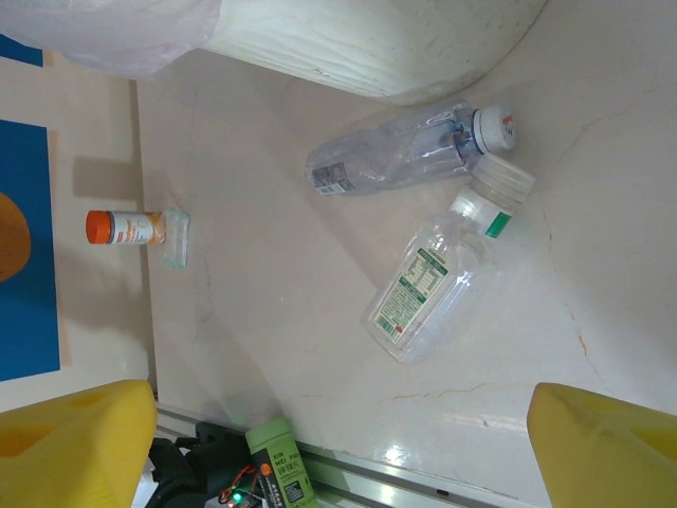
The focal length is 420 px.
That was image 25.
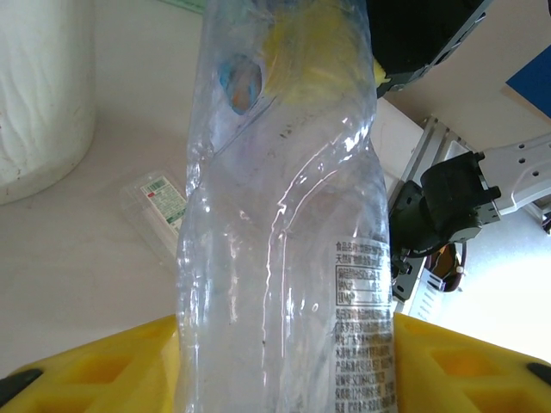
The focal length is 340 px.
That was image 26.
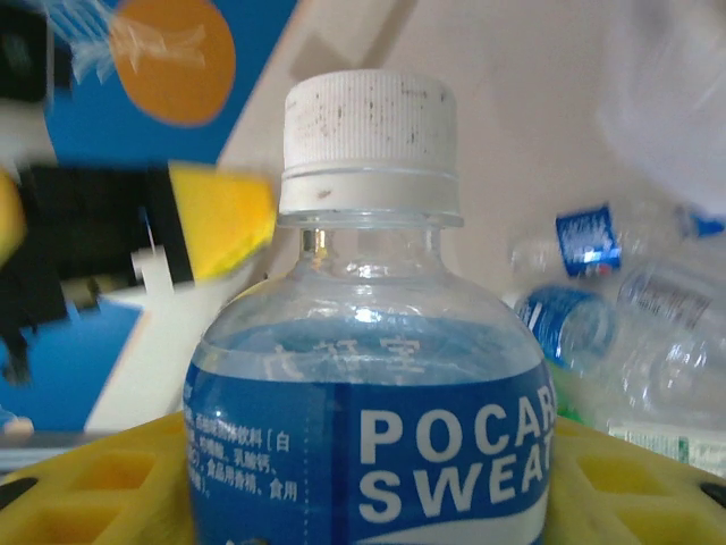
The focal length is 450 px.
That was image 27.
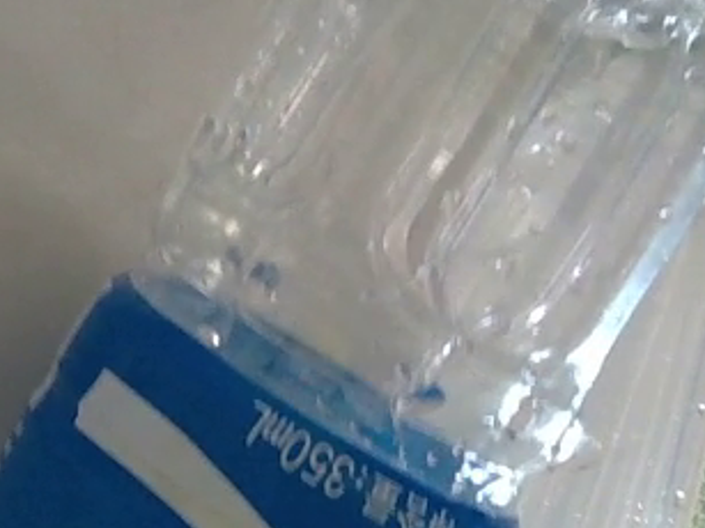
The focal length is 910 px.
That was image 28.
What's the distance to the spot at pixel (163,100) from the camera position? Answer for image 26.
447 millimetres.
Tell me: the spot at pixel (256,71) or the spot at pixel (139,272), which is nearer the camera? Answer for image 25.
The spot at pixel (256,71).
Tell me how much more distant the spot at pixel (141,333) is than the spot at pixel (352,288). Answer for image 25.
371 millimetres.
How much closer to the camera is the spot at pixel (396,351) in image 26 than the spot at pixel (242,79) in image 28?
80 millimetres.
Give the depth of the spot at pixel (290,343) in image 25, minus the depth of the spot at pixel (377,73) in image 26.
334 millimetres.
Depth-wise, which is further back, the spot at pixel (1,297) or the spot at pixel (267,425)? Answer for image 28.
The spot at pixel (1,297).
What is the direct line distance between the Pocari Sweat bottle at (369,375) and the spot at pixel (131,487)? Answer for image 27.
49 millimetres.
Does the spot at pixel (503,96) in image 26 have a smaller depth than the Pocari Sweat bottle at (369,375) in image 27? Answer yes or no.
No.
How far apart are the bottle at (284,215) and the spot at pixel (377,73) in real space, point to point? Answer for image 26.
103 millimetres.
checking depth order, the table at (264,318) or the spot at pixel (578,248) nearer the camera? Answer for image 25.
The spot at pixel (578,248).
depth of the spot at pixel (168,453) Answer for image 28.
84 millimetres.
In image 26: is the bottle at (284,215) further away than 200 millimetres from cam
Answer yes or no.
No.
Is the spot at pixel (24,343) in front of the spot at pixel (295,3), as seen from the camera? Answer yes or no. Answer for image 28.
Yes.
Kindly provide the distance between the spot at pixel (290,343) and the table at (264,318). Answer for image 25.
53 millimetres.
